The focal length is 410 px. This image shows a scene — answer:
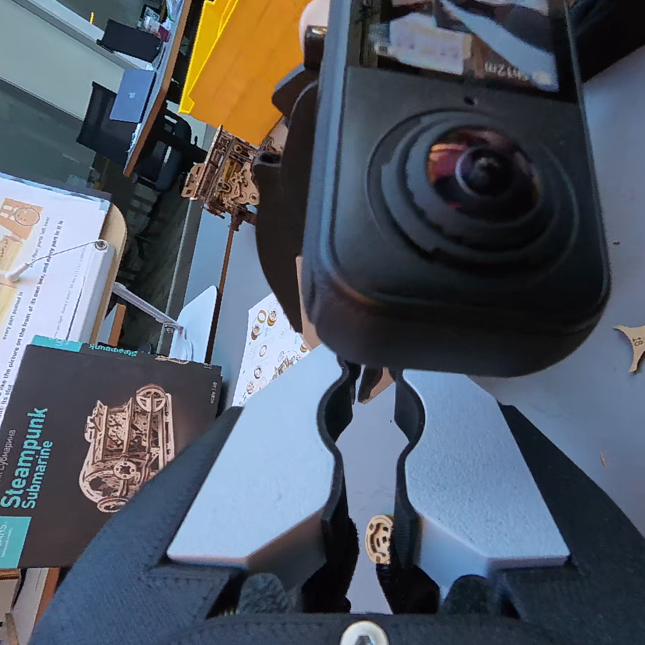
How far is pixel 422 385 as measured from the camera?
98 mm

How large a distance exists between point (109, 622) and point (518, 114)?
9.1 centimetres

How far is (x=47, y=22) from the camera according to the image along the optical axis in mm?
4755

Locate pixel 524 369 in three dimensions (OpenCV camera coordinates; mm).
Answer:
(30, 7, 55)

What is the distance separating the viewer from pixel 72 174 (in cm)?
444.9

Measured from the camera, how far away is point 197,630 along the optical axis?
2.00 inches

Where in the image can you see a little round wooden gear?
(379, 538)

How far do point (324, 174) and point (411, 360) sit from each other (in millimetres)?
27

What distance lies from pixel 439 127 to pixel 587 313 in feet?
0.103

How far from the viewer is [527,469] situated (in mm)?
71

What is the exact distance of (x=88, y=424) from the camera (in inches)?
15.92

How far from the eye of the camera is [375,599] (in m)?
0.206

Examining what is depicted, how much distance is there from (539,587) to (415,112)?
0.070 metres

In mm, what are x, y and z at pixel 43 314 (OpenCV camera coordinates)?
(-285, -3, 478)

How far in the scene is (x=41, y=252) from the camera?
1.646ft
